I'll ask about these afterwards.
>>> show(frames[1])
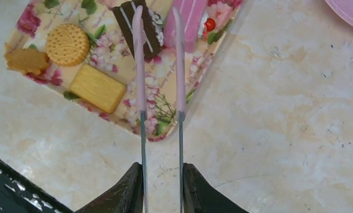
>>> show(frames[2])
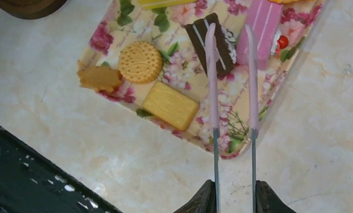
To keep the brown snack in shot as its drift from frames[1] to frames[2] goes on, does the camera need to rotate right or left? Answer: Right.
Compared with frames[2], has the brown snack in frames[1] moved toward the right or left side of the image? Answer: Left.
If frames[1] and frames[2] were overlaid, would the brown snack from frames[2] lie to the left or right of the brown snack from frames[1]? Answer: Right.
